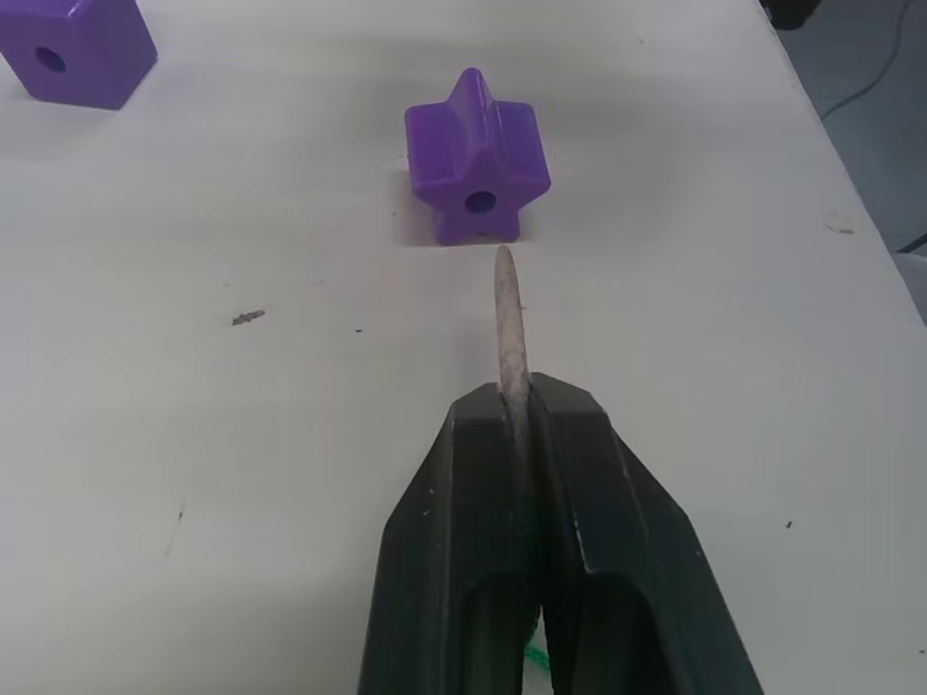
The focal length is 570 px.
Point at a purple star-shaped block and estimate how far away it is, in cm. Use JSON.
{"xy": [477, 155], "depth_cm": 12.2}
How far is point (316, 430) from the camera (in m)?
0.112
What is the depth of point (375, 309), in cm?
13.0
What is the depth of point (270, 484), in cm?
10.6
